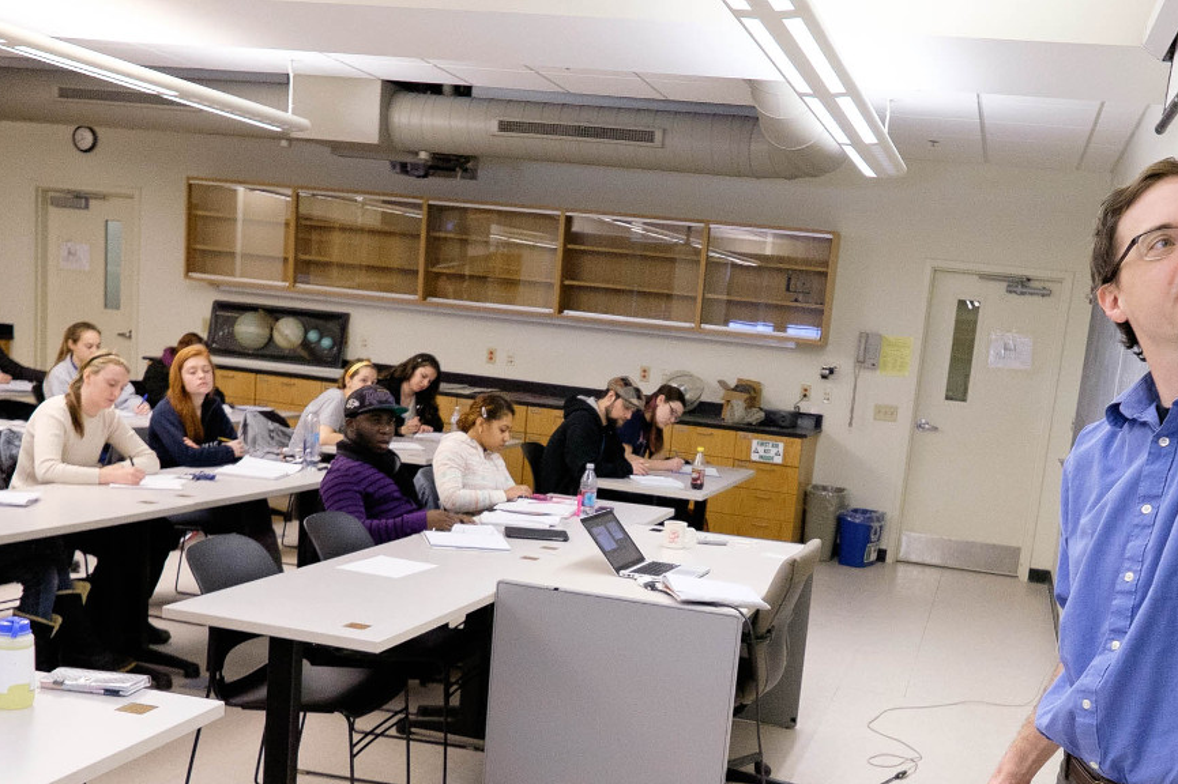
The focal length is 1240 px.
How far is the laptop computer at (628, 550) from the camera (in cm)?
422.7
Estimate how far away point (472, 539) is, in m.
4.609
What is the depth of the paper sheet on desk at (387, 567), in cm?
403.7
